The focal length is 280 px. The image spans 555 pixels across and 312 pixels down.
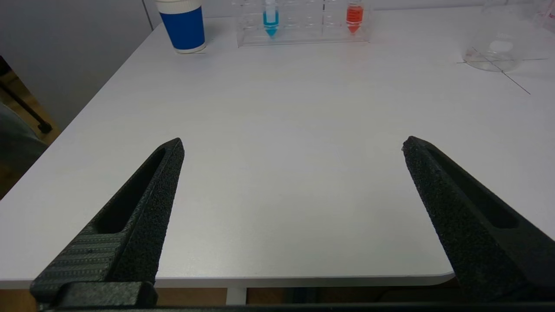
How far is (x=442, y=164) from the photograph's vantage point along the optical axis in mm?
99

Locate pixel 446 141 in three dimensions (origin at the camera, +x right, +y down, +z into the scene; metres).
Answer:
(0.189, -0.013, 0.304)

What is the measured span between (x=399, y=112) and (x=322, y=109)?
0.309 feet

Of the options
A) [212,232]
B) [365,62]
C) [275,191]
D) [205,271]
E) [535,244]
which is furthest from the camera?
[365,62]

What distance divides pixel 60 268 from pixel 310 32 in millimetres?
517

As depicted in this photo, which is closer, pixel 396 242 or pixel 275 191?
pixel 396 242

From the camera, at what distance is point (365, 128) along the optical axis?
326mm

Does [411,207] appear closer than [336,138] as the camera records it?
Yes

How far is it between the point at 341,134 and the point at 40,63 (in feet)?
2.965

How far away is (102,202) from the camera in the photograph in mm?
271

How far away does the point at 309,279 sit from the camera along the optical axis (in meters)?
0.209

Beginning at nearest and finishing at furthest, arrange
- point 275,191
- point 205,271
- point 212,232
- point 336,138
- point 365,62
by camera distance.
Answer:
point 205,271 → point 212,232 → point 275,191 → point 336,138 → point 365,62

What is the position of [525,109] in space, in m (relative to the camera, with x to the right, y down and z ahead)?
(0.304, -0.054, 0.336)

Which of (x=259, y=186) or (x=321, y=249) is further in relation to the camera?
(x=259, y=186)

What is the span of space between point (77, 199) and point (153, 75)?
0.797 ft

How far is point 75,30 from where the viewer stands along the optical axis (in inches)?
28.37

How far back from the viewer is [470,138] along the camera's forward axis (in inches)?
12.03

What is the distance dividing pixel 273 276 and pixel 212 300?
57 mm

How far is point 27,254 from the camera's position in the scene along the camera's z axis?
23.6 cm

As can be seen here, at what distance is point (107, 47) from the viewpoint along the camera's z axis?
0.755 m

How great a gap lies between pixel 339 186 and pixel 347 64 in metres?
0.247

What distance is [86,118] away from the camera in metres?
0.373

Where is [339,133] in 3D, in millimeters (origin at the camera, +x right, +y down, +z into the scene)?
(75, -23, 323)
